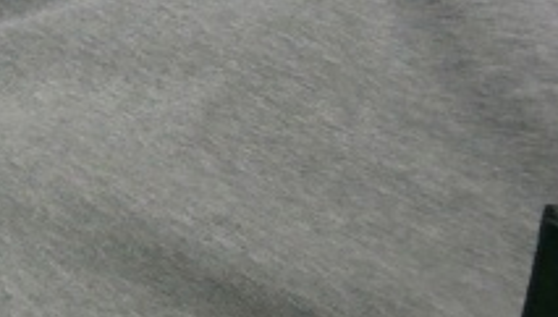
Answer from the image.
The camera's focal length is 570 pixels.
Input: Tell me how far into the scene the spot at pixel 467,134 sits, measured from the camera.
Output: 17.3 centimetres.
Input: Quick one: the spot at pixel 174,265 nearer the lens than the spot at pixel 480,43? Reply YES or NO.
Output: YES.
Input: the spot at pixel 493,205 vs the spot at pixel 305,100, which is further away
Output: The spot at pixel 305,100.
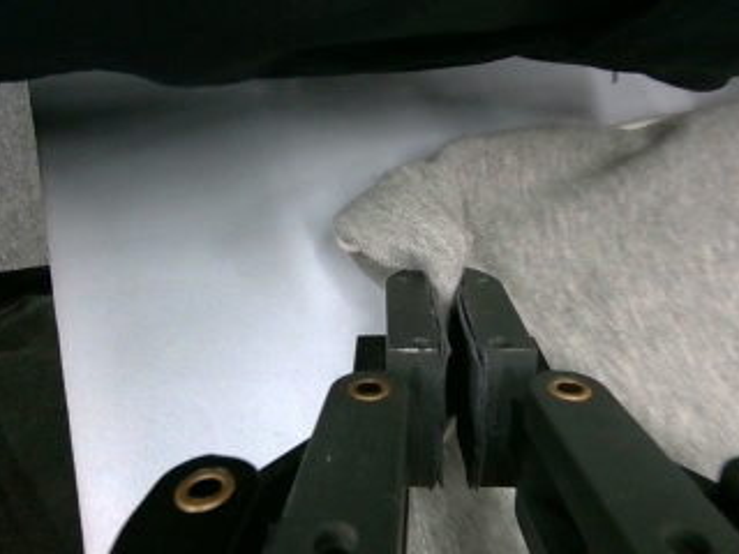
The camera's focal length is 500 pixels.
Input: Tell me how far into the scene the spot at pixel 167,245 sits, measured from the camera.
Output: 12.3 centimetres.
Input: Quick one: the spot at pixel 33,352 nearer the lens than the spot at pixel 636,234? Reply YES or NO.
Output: NO.
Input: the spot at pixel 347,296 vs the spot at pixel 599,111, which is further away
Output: The spot at pixel 599,111.
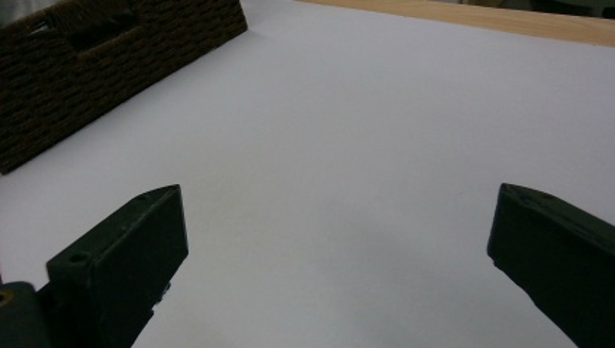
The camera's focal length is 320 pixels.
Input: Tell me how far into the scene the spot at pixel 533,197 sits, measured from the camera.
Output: 7.4 centimetres.
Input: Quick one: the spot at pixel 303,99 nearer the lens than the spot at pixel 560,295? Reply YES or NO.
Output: NO.
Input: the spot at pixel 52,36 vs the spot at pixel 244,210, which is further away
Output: The spot at pixel 52,36.
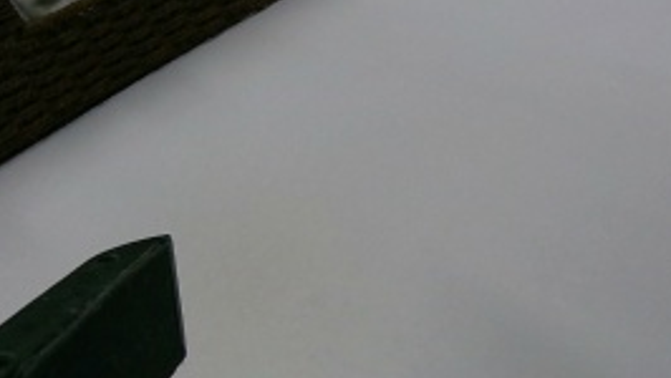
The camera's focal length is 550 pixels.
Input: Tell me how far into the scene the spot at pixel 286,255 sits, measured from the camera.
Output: 27.5 centimetres.
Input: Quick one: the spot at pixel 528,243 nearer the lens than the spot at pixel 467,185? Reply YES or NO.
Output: YES.
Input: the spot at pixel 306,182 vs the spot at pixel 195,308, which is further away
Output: The spot at pixel 306,182.
